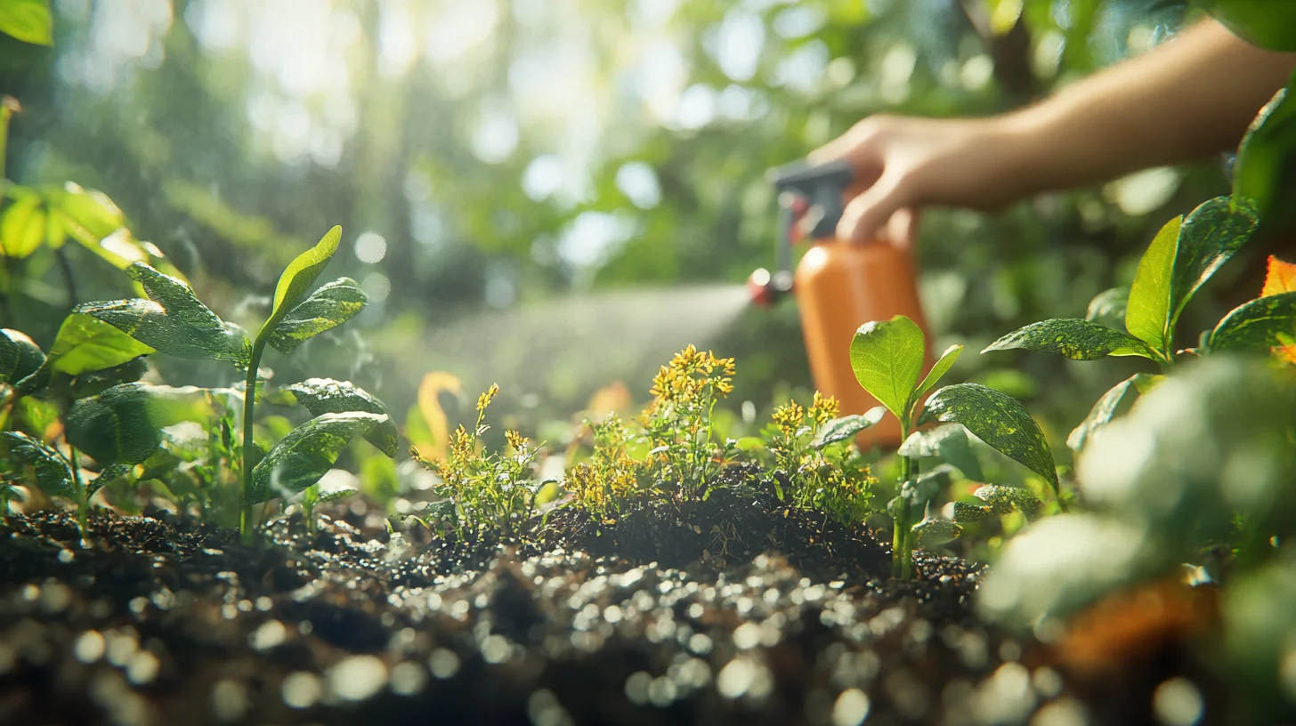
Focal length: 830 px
From the camera, how far is the young plant stem seen at 249,442? Use cm. Tell me briefly.
=> Roughly 35.4 cm from the viewpoint.
does the black spray nozzle seen at 809,203 sit closer to the lens than the orange spray bottle does
(Y/N)
=> N
From where this photo was taken, how far away is the green leaf seen at 1072,340? Use cm. Answer in a sentence.
=> It's about 32.3 cm away.
Find the distance between point 1030,172 and the camera. Use cm. Tell me briefly.
=> Looks like 62.0 cm.
